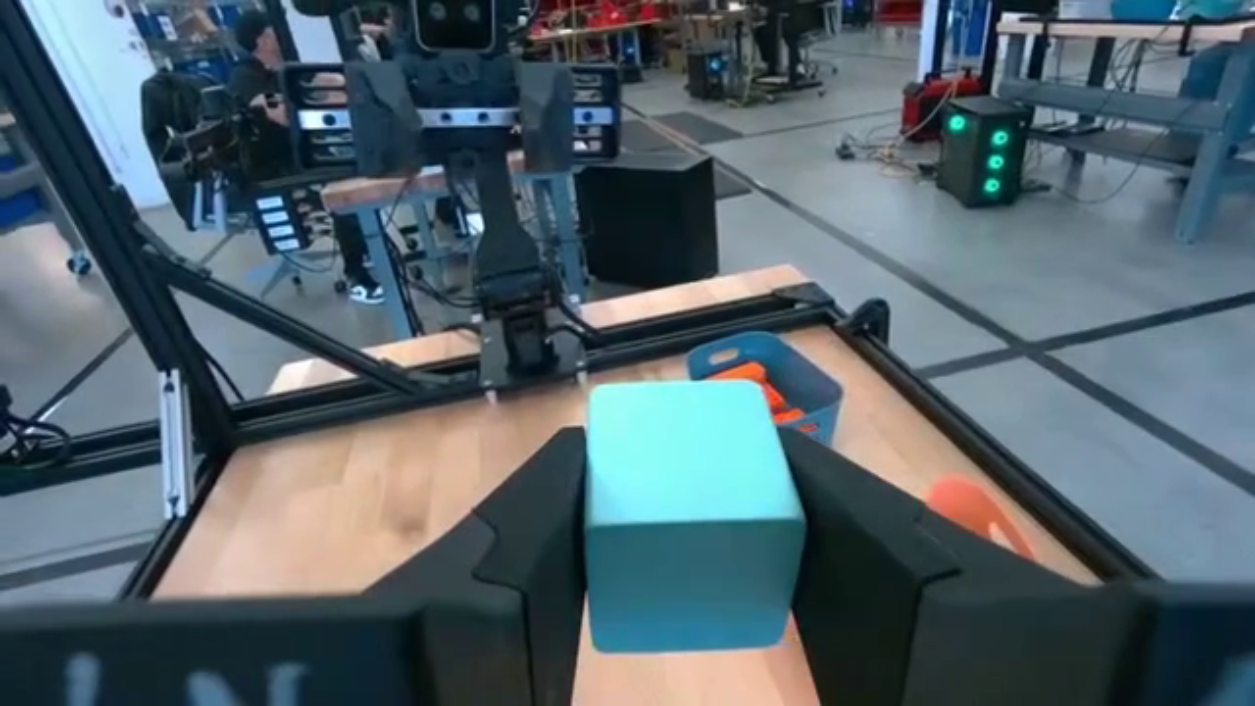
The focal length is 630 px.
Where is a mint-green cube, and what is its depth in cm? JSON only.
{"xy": [691, 504], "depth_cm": 8.4}
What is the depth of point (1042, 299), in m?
2.498
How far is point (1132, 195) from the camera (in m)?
3.349
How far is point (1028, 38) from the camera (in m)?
3.537
